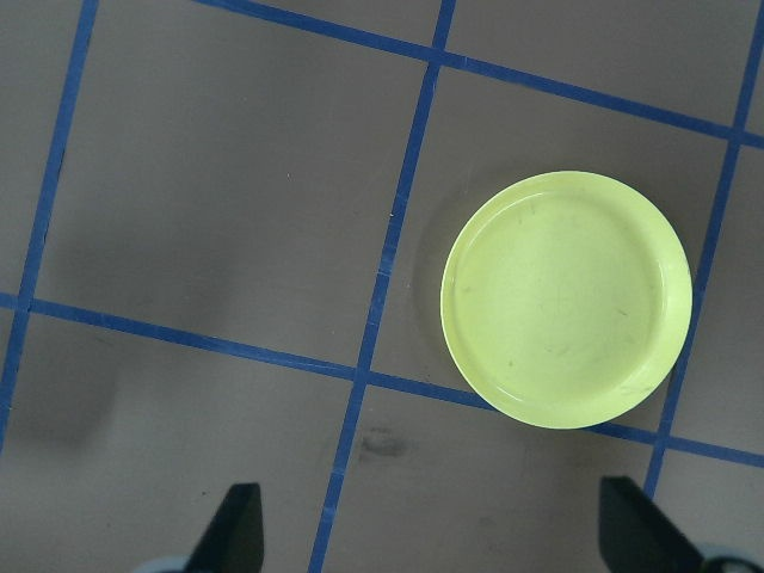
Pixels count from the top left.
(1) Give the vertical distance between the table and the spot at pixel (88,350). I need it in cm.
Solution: About 0.0 cm
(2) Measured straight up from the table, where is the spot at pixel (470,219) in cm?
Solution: About 1.6 cm
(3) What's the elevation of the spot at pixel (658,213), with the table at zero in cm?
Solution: About 1.8 cm
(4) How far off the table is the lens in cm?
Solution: About 40.0 cm
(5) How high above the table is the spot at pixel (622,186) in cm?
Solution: About 1.7 cm
